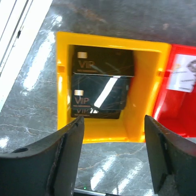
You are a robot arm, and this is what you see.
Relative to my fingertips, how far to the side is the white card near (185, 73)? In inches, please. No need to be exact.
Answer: I'd say 5 inches right.
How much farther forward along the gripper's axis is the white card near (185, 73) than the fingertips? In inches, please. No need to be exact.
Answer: 5 inches more.
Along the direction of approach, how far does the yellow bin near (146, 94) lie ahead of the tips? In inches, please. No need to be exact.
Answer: Approx. 2 inches.
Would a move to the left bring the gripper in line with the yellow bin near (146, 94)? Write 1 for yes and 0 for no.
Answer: 0
